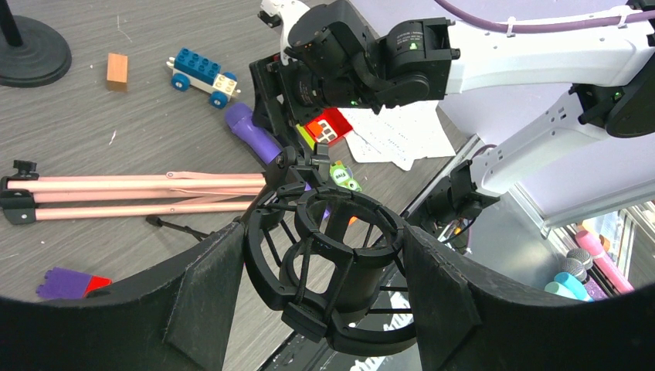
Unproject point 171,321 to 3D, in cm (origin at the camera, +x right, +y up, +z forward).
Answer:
(-3.7, -3.2, 7.9)

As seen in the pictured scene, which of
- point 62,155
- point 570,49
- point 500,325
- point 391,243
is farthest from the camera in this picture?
point 62,155

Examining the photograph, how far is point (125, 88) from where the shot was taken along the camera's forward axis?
0.493 m

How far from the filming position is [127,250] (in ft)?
1.380

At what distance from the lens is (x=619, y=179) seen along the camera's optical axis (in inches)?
28.31

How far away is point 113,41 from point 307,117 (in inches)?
13.57

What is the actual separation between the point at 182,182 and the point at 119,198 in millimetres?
77

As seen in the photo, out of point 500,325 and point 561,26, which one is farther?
point 561,26

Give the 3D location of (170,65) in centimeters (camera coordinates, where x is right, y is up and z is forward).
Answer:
(-25.0, 19.4, 52.7)

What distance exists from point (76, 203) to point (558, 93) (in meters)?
0.885

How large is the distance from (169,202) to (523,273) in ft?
2.414

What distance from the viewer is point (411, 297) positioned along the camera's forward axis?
12.8 centimetres

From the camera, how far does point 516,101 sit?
2.516ft

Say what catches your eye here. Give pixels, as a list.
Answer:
- black tripod mic support (332, 263)

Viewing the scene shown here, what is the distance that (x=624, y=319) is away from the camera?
0.041m

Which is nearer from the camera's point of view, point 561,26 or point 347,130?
point 561,26

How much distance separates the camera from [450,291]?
0.089 metres

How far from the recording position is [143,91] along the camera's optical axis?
0.513m
